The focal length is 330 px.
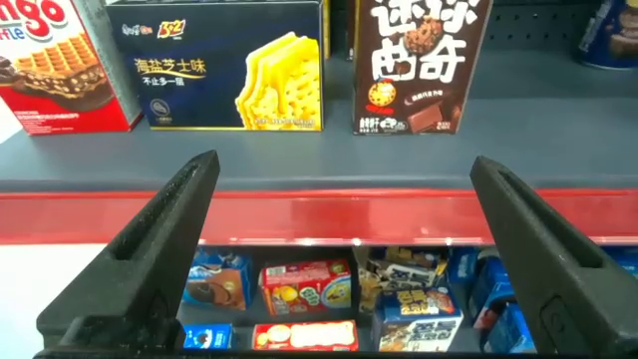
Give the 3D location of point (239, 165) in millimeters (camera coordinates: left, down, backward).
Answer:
(61, -13, -251)

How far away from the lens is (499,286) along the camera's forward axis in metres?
0.494

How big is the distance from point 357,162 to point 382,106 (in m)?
0.050

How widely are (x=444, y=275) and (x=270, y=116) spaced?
1.212 ft

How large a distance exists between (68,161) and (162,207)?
23.3 centimetres

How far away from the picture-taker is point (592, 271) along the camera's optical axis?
0.245 ft

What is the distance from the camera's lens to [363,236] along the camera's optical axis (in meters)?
0.237

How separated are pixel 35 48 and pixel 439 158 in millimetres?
324

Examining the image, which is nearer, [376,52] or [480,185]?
[480,185]

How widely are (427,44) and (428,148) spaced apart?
7.9cm

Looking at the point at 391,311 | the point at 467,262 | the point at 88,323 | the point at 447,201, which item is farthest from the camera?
the point at 467,262

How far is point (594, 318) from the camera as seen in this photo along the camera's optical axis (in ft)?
0.218

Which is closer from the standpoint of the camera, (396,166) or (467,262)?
(396,166)

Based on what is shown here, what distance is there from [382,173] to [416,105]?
0.217ft

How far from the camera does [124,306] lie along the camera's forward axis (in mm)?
66

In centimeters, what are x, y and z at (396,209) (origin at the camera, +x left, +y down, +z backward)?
(-5.4, 1.9, -23.0)

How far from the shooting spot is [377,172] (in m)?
0.240

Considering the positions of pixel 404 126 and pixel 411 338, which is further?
pixel 411 338

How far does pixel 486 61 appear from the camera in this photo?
41.9cm

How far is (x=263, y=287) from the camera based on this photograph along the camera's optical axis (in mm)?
550

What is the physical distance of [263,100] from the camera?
0.884ft

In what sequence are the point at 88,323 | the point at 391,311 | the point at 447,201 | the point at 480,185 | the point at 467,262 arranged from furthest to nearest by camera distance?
the point at 467,262
the point at 391,311
the point at 447,201
the point at 480,185
the point at 88,323

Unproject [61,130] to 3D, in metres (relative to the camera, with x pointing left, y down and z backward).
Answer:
(0.235, -0.047, -0.295)
